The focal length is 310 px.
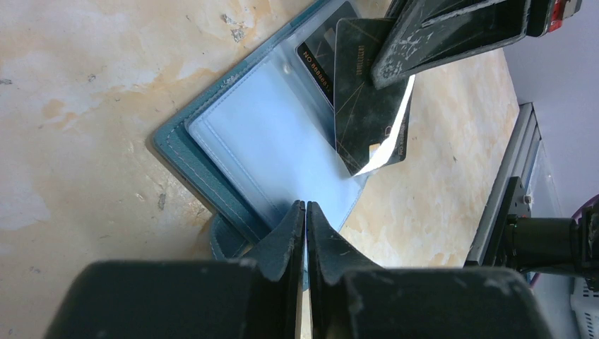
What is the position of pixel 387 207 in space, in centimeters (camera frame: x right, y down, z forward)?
(5.9, 2.7, 21.7)

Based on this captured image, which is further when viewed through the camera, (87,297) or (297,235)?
(297,235)

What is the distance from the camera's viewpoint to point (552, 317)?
0.48m

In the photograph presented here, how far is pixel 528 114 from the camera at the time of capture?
53.2 centimetres

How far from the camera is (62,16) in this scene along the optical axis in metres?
0.10

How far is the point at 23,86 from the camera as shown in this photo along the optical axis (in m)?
0.09

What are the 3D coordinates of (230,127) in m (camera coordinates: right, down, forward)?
(-0.031, -0.018, 0.127)

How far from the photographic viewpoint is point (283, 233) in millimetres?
100

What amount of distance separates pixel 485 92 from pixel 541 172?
0.26 m

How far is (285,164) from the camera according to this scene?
0.15 meters

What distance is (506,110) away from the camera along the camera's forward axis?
17.45 inches

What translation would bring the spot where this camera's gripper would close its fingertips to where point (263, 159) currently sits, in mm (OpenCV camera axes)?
(-19, -24, -11)

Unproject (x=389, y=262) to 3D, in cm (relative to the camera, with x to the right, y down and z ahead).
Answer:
(5.9, 6.5, 21.2)

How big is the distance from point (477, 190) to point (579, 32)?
34.4 centimetres

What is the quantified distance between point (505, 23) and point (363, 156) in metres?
0.10

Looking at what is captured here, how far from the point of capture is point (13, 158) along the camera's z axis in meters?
0.09

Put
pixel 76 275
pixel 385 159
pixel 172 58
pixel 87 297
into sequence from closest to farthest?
pixel 87 297
pixel 76 275
pixel 172 58
pixel 385 159

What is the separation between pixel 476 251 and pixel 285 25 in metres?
0.29

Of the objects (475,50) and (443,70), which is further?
(443,70)

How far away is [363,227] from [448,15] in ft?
0.42

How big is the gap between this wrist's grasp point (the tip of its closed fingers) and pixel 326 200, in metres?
0.02

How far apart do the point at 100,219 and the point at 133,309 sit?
0.295ft

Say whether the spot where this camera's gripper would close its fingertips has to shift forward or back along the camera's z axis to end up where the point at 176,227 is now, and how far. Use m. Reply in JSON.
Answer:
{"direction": "back", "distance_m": 0.030}

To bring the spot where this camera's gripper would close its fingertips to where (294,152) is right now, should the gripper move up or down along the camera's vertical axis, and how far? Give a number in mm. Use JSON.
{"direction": "up", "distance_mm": 28}

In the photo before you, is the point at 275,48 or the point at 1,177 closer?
the point at 1,177

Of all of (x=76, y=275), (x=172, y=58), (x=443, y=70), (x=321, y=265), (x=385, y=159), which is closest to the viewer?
(x=321, y=265)

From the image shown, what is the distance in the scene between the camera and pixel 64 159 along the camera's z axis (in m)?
0.10
